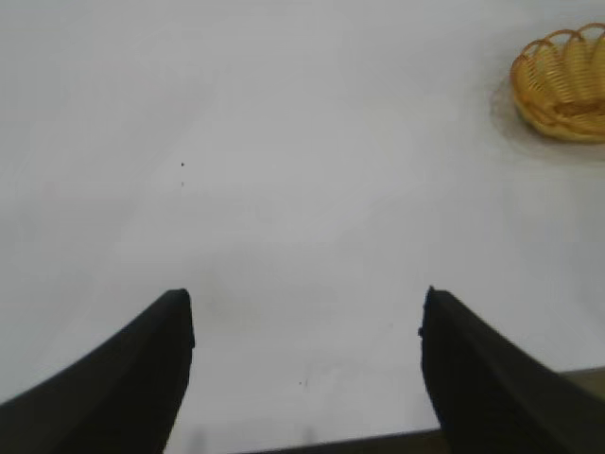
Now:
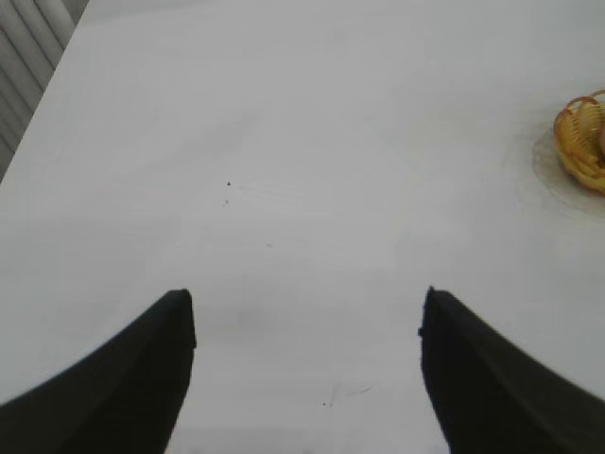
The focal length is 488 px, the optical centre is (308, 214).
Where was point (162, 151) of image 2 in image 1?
[103, 134]
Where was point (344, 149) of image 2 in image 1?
[299, 116]
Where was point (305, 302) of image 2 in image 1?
[272, 281]
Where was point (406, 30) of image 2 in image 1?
out of view
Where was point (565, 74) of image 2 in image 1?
[517, 17]
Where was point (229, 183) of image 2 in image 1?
[180, 163]
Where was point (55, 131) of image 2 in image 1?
out of view
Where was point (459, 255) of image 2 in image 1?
[424, 217]
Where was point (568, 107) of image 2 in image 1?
[524, 52]
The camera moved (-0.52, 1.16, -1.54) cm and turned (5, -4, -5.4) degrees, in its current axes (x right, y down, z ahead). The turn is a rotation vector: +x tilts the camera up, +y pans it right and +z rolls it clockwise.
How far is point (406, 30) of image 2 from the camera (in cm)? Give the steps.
In image 1: out of view, so can't triangulate
Depth ≈ 56.1 cm
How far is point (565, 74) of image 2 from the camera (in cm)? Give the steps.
In image 1: (517, 17)
Lens distortion: small
With the camera's turn undone = (517, 17) rotated by (-5, 4, 5.4) degrees = (568, 81)
Shift in y = 81 - 74 = 7 px, too small to triangulate
Depth ≈ 51.7 cm
